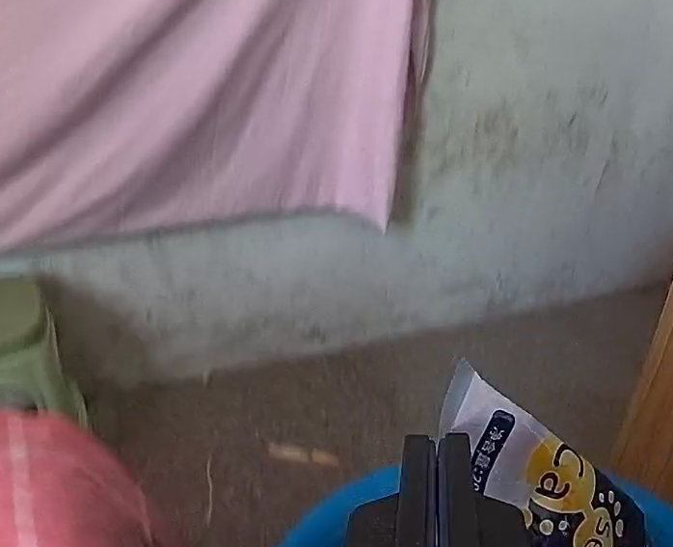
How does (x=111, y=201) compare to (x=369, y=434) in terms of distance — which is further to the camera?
(x=369, y=434)

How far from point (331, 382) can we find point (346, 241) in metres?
0.288

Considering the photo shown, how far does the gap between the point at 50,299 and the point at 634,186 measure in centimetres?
147.4

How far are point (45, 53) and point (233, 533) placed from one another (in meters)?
0.773

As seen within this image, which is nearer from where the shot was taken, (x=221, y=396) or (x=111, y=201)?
(x=111, y=201)

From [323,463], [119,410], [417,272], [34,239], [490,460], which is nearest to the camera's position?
[490,460]

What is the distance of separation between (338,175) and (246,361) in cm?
42.7

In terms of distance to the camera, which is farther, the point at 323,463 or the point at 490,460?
the point at 323,463

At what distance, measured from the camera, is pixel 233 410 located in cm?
109.6

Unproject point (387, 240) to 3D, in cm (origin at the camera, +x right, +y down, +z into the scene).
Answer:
(10.5, -6.9, 123.7)

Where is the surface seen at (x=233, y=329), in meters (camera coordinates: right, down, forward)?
(-0.206, 0.109, 1.167)

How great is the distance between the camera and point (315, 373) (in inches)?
47.98

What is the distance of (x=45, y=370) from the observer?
765 millimetres

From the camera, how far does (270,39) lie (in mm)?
917

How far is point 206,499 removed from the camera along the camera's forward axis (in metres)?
0.887

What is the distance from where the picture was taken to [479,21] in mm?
1104

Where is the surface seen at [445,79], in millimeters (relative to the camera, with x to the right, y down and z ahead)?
(211, -391, 1132)

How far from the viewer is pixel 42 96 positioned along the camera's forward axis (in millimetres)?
797

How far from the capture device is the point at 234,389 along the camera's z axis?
3.788ft

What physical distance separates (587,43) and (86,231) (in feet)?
3.753

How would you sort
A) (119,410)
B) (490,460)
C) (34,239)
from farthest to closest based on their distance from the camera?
(119,410), (34,239), (490,460)

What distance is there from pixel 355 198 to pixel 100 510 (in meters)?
0.871

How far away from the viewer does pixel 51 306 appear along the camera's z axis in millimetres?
983
